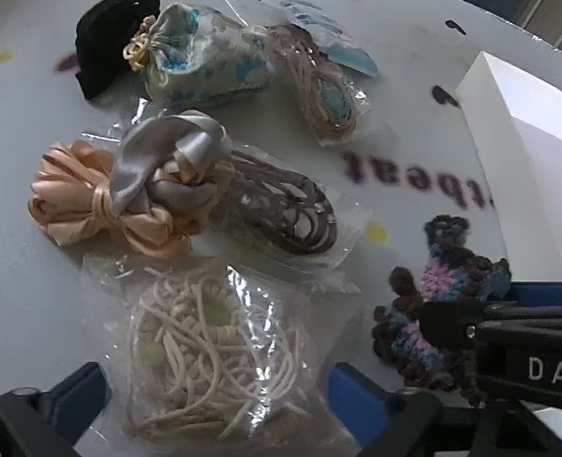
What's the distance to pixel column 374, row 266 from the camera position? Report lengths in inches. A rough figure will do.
About 9 in.
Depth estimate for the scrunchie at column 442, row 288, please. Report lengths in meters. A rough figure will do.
About 0.18 m.
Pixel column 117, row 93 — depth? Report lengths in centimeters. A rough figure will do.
About 24 cm.
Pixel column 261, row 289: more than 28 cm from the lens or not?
No.
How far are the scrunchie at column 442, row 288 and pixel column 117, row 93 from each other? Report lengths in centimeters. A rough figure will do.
About 21 cm.
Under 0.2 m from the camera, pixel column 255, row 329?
Yes.
